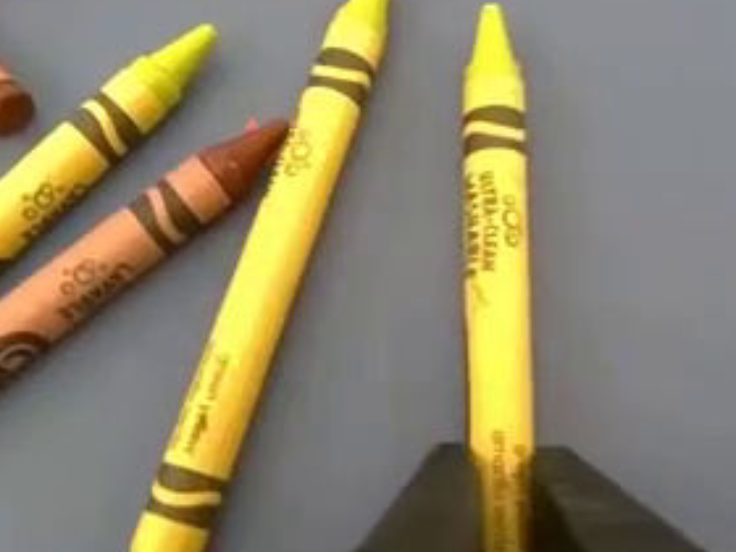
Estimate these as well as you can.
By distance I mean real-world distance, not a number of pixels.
| the point at (x=74, y=143) / the point at (x=542, y=266) distance | 2.6 in. |
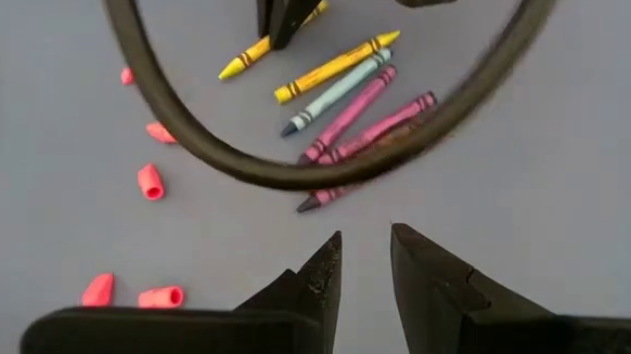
| the point at (x=456, y=280) / the point at (x=562, y=145) distance | 6.8 in. |
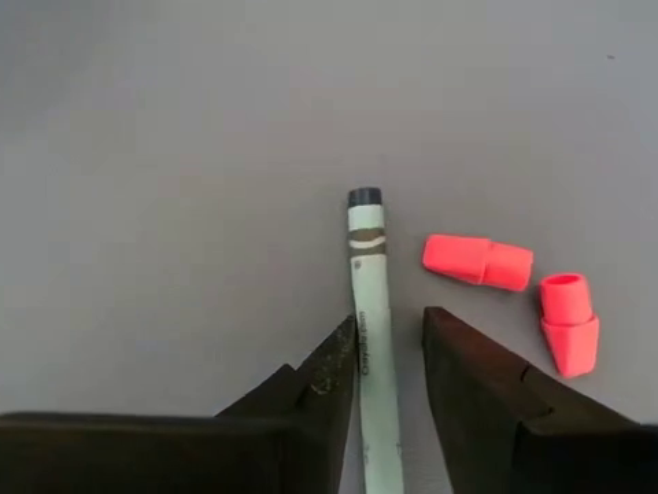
| the point at (x=613, y=154) / the point at (x=93, y=50) distance | 5.5 in. |
